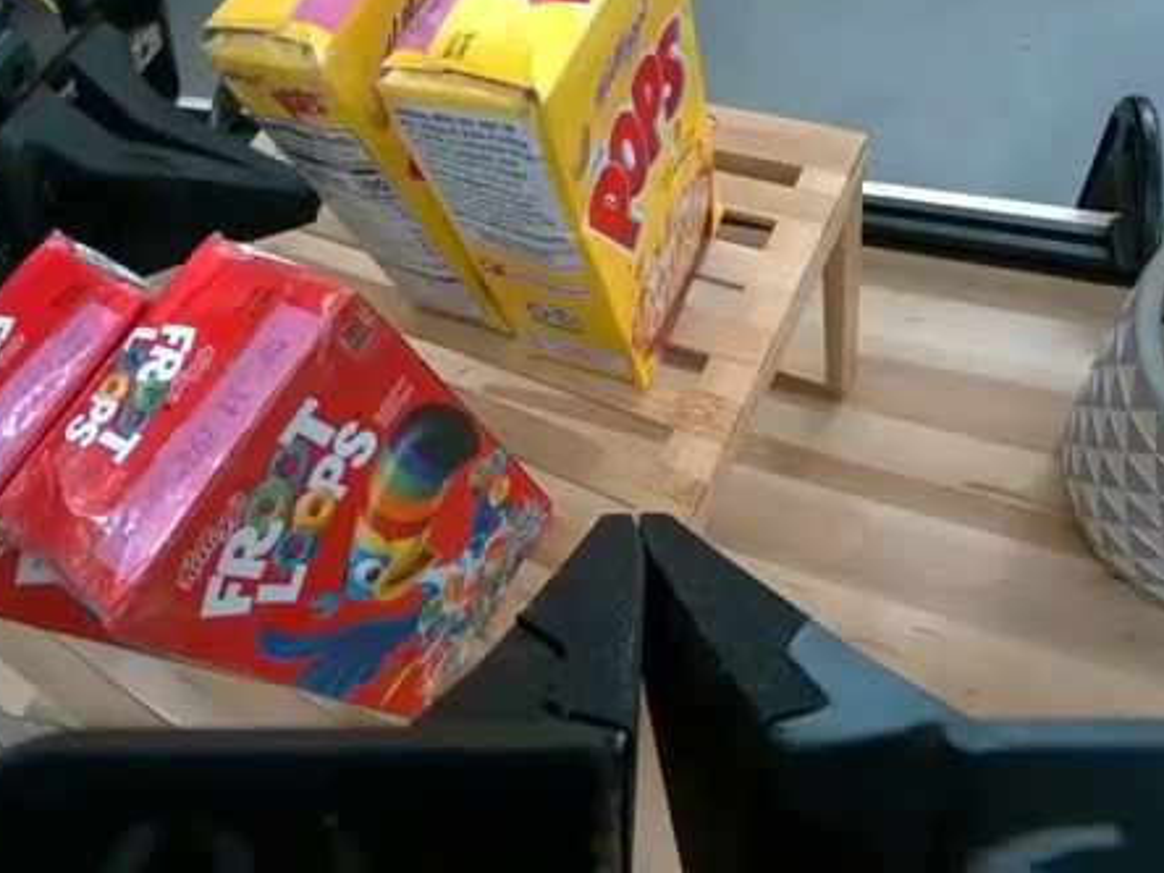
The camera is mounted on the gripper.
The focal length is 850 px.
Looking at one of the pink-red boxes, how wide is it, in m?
0.073

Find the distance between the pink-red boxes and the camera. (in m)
0.149

